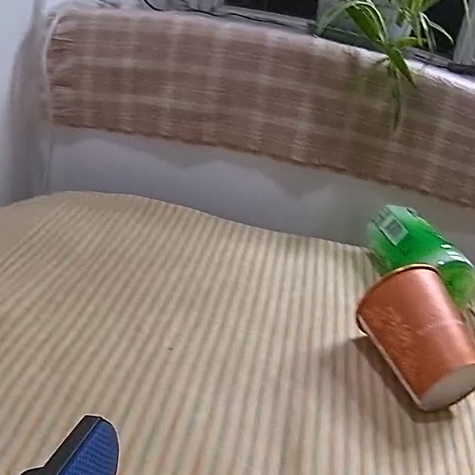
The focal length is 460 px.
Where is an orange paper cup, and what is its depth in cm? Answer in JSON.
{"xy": [407, 315], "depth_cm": 30.1}
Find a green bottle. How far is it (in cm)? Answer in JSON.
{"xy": [403, 236], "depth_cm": 41.0}
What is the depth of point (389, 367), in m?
0.335
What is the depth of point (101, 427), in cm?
9.9
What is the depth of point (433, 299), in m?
0.305
